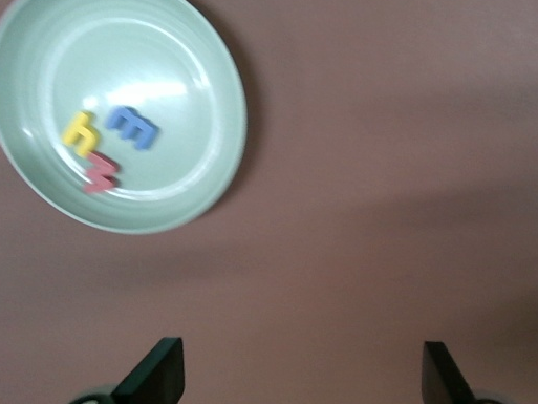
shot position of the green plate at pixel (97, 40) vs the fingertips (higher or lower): higher
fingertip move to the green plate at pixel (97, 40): left: 174 mm, up: 180 mm and forward: 171 mm
